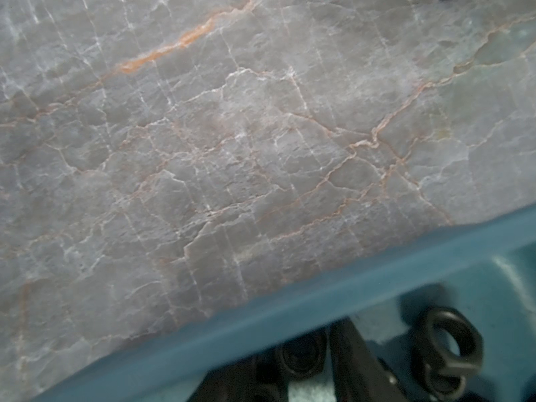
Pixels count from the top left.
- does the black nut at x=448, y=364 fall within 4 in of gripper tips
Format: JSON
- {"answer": true}
